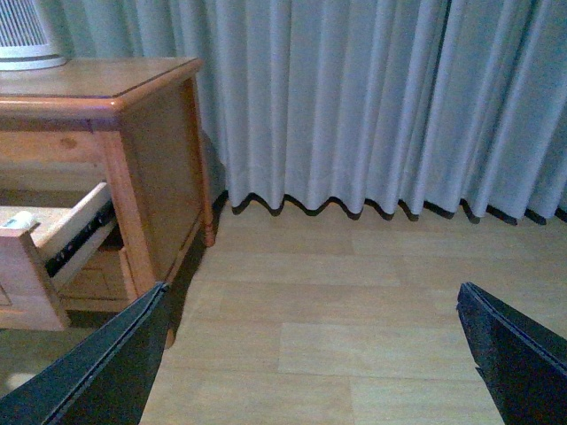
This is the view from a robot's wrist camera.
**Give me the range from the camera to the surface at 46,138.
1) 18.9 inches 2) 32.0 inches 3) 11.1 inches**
1

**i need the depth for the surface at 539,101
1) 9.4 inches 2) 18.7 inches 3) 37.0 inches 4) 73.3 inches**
3

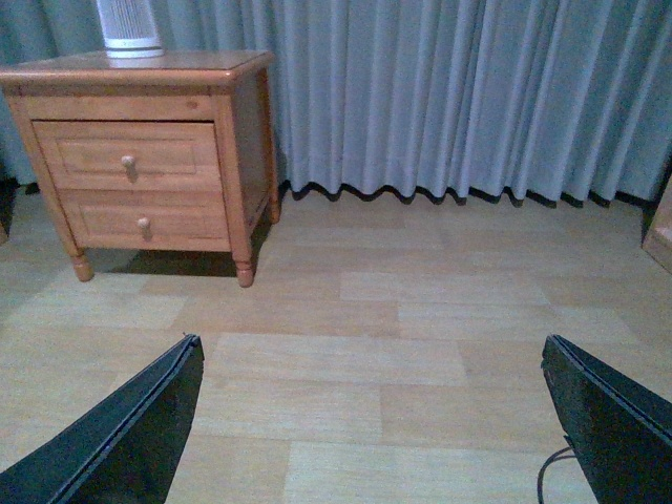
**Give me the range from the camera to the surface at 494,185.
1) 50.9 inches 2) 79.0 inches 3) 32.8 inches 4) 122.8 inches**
1

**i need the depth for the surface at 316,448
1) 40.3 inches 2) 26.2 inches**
2

